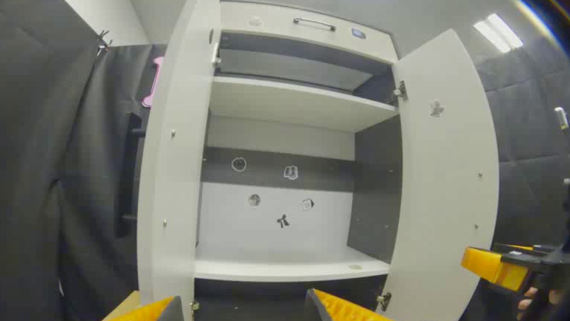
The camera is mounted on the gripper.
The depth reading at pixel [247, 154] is 29.6 inches.
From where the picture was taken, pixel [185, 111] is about 10.8 inches away.
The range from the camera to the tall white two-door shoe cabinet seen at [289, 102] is 25.5 inches.
